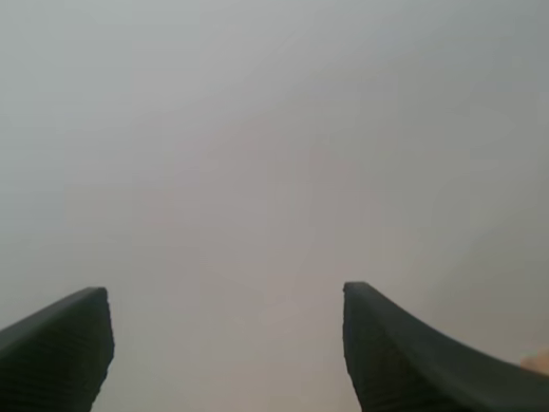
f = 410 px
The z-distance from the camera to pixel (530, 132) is 0.39 m.
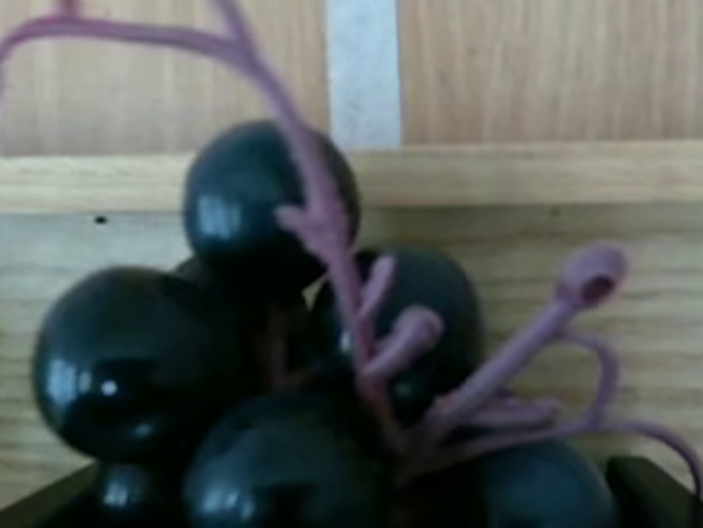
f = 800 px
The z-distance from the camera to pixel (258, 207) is 0.09 m.
